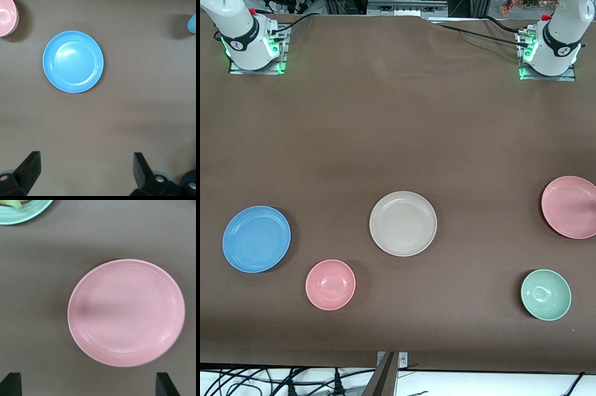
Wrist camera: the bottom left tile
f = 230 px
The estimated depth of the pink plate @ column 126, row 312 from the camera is 15.9 in.
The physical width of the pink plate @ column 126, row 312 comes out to 7.8 in.
